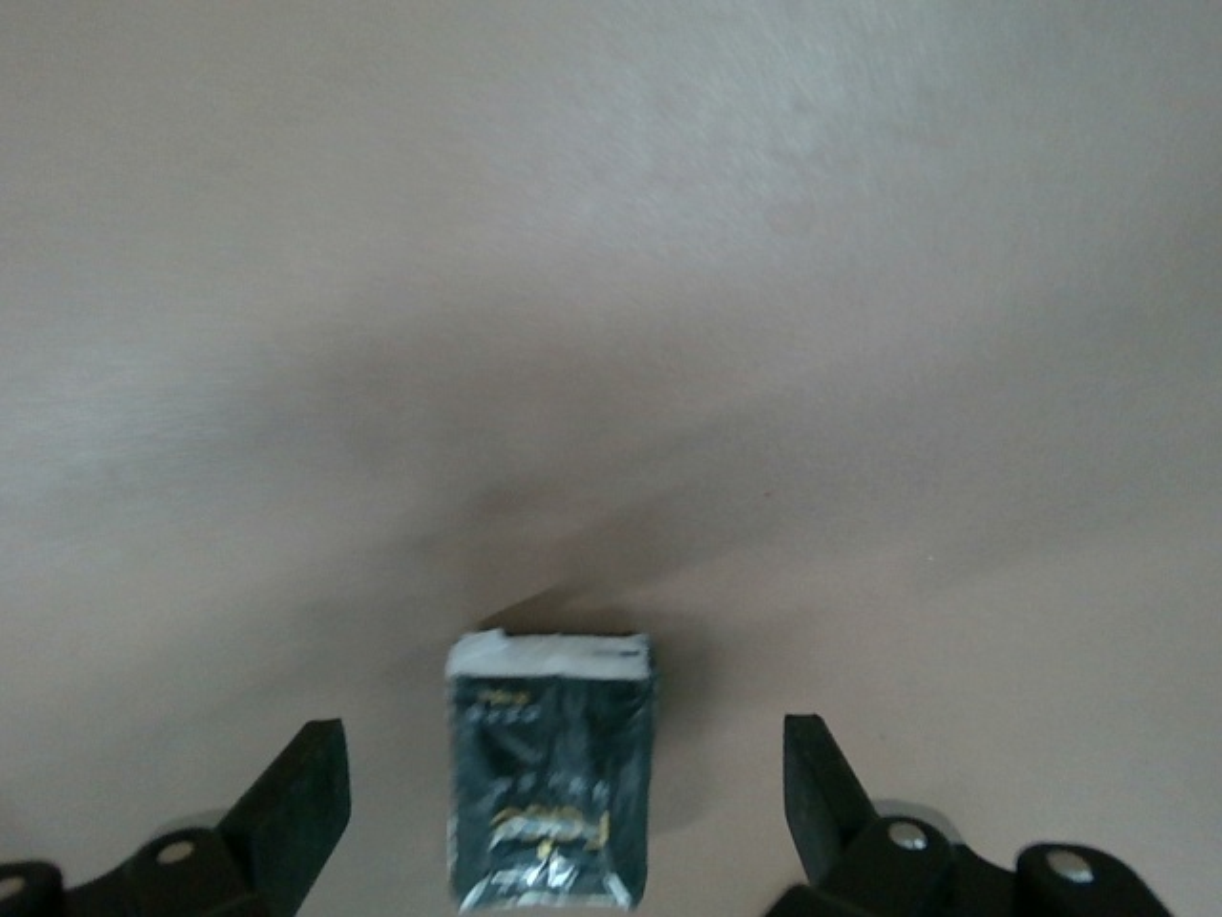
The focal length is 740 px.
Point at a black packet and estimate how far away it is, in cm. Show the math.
Pixel: (548, 711)
Edge pixels: (456, 771), (651, 768)
Apparent size = sqrt((651 - 456)^2 + (771 - 768)^2) = 195 px
Real size: about 5.2 cm
Distance from the camera = focal length * real size / apparent size = 740 * 5.2 / 195 = 19.7 cm
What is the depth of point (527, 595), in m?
0.21
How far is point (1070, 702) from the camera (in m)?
0.22
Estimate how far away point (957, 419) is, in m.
0.19
